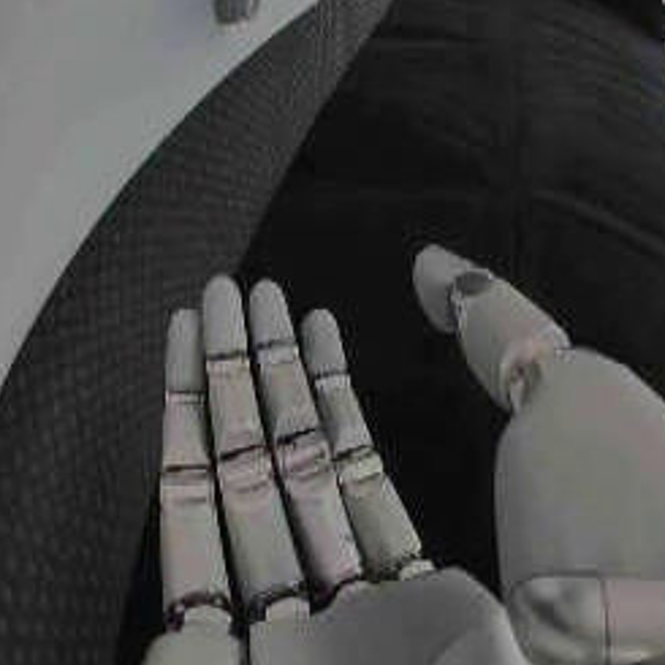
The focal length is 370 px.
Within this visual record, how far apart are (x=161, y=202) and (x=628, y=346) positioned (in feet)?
2.997

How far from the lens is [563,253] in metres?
0.779

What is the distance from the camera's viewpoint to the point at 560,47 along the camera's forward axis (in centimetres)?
132.6

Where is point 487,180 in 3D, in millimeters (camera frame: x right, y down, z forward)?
(400, -338, 886)

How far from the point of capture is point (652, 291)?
28.42 inches

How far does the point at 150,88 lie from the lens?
0.157 m

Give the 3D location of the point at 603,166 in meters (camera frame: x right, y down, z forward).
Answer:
(0.874, -0.475, 0.938)

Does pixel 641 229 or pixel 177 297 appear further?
pixel 641 229

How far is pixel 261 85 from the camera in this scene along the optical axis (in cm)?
27.7

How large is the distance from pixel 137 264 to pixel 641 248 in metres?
1.171

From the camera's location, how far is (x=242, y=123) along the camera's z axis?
0.268m

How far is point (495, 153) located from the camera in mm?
940

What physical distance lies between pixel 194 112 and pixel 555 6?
2.452 meters

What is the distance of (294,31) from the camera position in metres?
0.295

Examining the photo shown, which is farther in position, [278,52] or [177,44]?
[278,52]

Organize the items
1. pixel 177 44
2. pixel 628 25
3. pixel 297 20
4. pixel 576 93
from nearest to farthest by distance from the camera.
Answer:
pixel 177 44 → pixel 297 20 → pixel 576 93 → pixel 628 25

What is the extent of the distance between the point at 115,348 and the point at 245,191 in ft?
0.529
